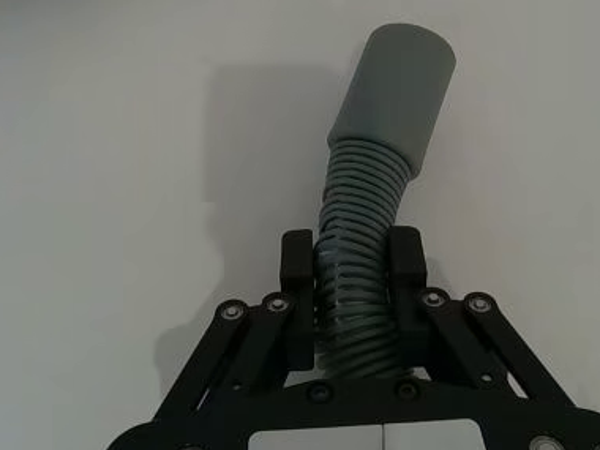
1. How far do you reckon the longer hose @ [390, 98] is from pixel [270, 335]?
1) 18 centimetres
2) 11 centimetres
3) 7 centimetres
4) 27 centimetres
3
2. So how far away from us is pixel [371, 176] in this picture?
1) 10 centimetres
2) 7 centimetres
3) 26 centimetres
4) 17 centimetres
4
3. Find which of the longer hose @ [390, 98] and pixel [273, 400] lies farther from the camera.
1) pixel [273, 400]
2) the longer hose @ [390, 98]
2
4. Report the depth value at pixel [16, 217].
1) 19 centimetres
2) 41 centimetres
1
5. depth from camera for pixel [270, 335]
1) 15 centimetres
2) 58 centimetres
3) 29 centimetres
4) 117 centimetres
1
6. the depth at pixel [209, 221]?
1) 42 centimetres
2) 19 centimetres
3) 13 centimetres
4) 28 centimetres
2
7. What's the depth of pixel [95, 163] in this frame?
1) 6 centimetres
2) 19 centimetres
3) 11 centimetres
2
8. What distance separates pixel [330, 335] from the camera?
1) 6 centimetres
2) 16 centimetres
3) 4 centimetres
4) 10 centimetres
2
